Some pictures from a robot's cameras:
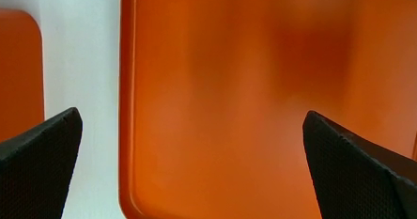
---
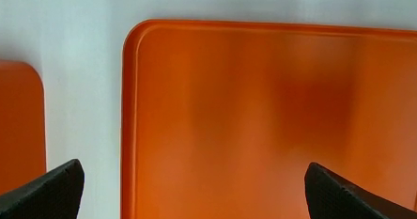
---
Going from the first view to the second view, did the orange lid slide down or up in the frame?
down

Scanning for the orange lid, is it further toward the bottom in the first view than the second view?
no

